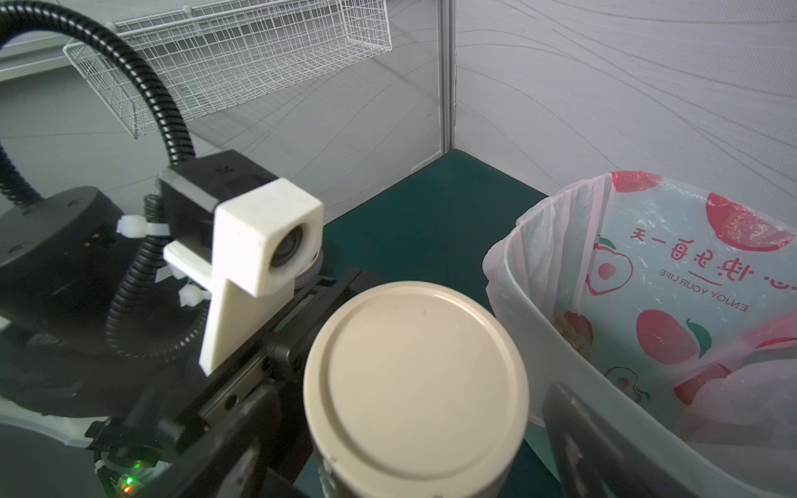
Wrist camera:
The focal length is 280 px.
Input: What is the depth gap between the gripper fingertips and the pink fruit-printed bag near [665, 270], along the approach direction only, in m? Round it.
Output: Along where the gripper points, the separation between its tips and the pink fruit-printed bag near [665, 270] is 0.18 m.
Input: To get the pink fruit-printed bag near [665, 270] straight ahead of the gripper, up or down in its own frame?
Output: For pointing at the pink fruit-printed bag near [665, 270], the required vertical shift in gripper coordinates is down.
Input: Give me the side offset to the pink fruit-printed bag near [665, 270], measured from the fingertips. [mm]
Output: With respect to the gripper tips, the lateral displacement of the pink fruit-printed bag near [665, 270] is 260 mm to the right.
